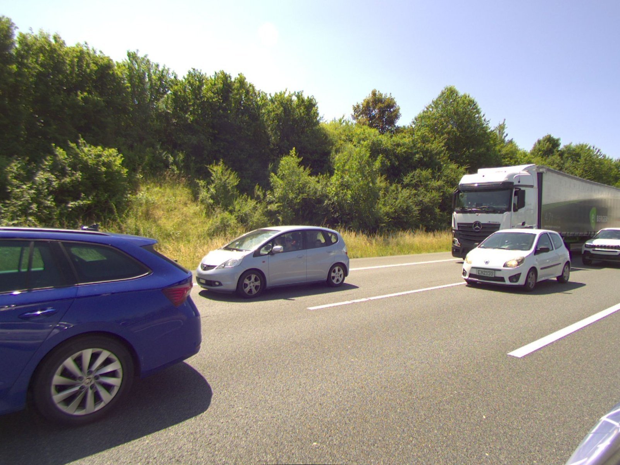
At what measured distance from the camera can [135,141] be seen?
2328cm

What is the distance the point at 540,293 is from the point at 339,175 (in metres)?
16.0

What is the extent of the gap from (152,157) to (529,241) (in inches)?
770

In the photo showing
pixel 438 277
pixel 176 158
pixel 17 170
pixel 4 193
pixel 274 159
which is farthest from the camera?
pixel 274 159

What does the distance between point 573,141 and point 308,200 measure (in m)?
65.9

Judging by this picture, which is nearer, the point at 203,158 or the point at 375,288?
the point at 375,288

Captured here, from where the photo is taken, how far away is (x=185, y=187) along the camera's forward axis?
21877mm

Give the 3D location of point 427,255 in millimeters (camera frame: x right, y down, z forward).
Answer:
(5714, 1089, 18813)

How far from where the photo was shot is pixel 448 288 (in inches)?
369

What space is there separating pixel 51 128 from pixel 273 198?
37.6 ft

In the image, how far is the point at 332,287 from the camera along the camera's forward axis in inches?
369

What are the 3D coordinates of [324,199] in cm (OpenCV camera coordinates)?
(95, -203, 2480)

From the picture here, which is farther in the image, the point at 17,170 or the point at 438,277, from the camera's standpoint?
the point at 17,170

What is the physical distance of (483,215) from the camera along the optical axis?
49.9 ft

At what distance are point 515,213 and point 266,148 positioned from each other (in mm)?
16947

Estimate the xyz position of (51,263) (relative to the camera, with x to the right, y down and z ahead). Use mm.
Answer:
(-1924, 221, 2840)

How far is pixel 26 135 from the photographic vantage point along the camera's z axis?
62.2 ft

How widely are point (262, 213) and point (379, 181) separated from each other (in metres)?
11.5

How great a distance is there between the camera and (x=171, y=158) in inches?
870

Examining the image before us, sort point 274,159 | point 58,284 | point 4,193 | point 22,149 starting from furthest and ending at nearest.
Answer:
point 274,159 > point 22,149 > point 4,193 > point 58,284

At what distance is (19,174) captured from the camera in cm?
1555

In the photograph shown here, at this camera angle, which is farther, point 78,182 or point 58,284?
point 78,182

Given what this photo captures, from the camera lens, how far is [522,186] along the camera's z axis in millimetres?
14955
